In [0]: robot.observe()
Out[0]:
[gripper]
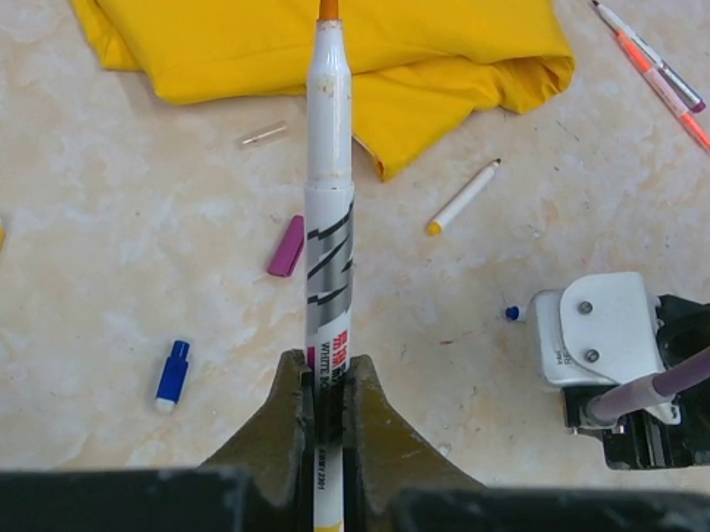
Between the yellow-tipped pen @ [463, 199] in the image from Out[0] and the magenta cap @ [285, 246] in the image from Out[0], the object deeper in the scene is the yellow-tipped pen.
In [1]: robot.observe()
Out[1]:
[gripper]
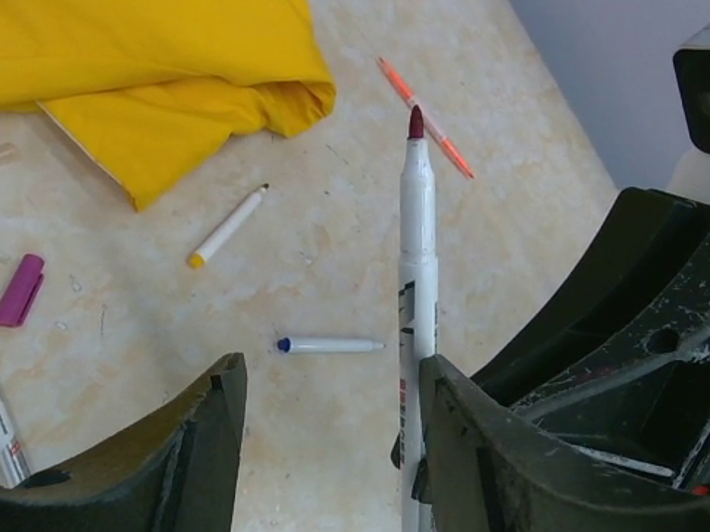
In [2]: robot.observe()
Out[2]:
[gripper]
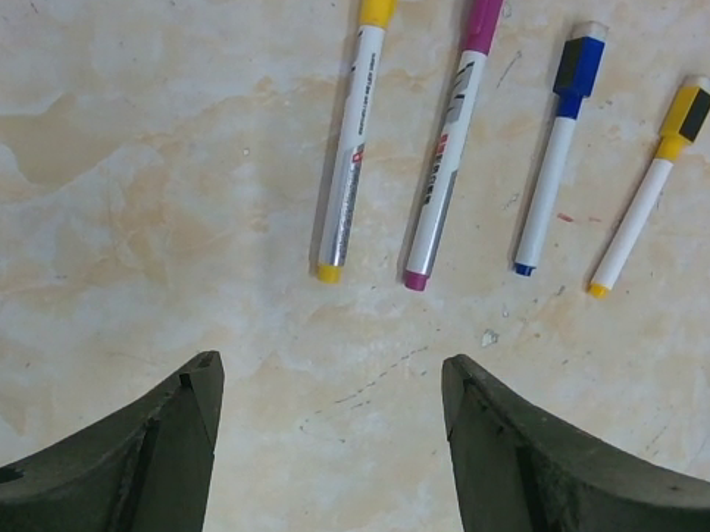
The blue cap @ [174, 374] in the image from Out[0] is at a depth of 300mm.
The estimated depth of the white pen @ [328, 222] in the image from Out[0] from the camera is 111mm.
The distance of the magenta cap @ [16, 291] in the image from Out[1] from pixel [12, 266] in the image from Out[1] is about 20mm.
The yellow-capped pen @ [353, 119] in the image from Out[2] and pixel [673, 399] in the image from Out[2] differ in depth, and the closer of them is the yellow-capped pen @ [353, 119] in the image from Out[2].
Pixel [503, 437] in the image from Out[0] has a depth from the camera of 364mm.
